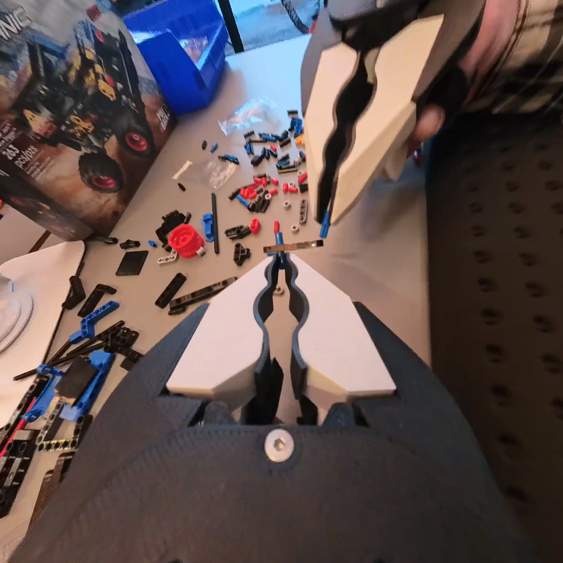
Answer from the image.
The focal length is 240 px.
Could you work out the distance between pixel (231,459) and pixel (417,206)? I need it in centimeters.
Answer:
roughly 23.5 cm
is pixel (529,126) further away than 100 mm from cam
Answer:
yes
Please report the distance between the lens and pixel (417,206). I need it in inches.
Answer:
roughly 8.4 in
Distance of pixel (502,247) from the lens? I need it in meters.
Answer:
roughly 0.157 m
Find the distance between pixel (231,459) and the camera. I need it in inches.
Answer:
roughly 1.9 in
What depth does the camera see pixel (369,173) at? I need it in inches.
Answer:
roughly 4.8 in
